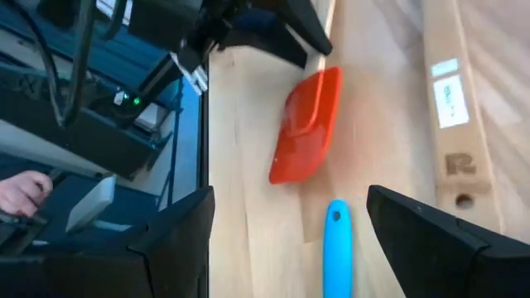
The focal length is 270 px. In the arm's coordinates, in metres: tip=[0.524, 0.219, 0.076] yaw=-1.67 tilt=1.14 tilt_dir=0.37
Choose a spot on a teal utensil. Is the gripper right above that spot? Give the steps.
Teal utensil: at (335, 248)
Spot straight below the gripper: (378, 232)
Offset right in the image ≈ -0.023 m
Offset up in the image ≈ -0.007 m
Image right, in the arm's axes = (cos(yaw), sin(yaw)) = (cos(-1.67), sin(-1.67)) = (-0.099, -0.995)
Image up, in the arm's axes = (-sin(yaw), cos(yaw)) = (0.995, -0.099)
Move = offset right * image right + offset up * image up = -0.023 * (-0.099, -0.995) + (-0.007) * (0.995, -0.099) = (-0.005, 0.024) m
New position = tip + move = (0.524, 0.219) + (-0.005, 0.024) = (0.519, 0.243) m
Length of the move = sqrt((-0.005)^2 + 0.024^2) = 0.025 m
Lined up (within 0.02 m)? 0.025 >= 0.02, so no
